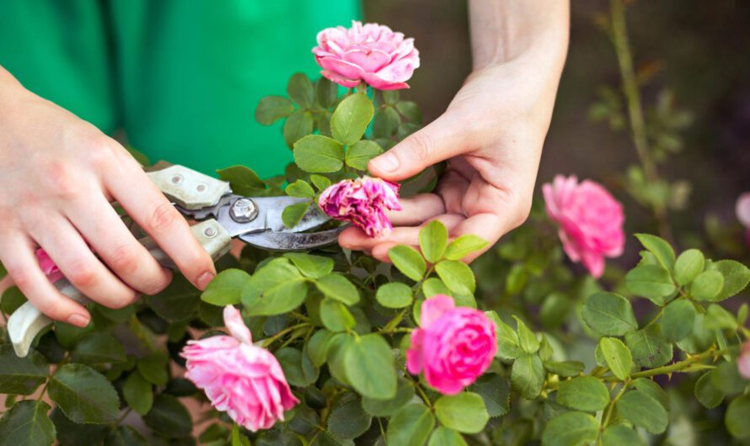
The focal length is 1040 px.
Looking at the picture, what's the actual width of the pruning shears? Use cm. 6.2cm
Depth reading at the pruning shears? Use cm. 61.2cm
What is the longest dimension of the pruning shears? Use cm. 19.3cm
